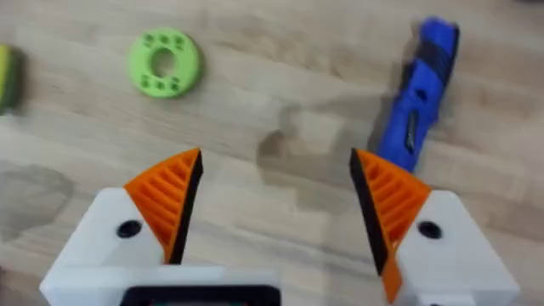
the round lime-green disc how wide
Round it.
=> I'd put it at 4in.
